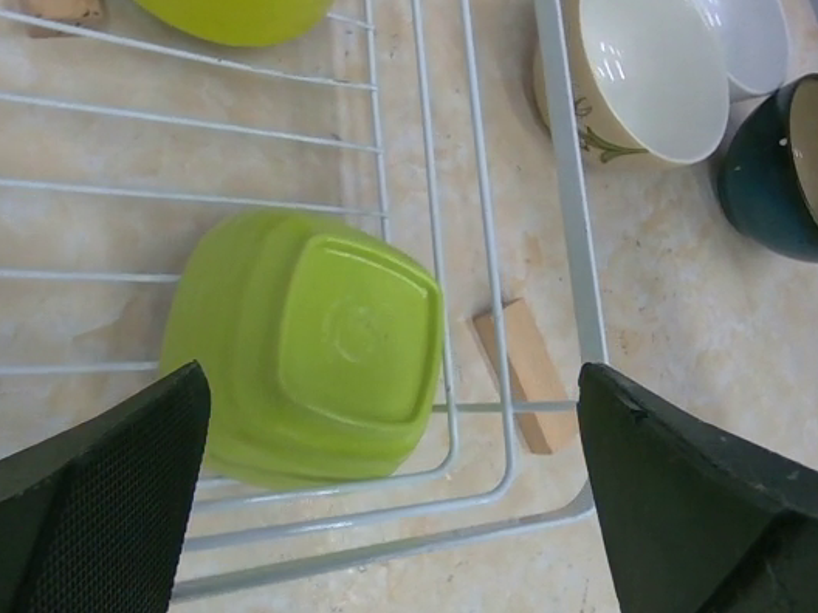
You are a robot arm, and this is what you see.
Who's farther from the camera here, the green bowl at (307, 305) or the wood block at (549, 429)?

The wood block.

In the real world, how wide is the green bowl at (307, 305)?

9.2 cm.

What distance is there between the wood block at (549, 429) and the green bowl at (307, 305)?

16.9 cm.

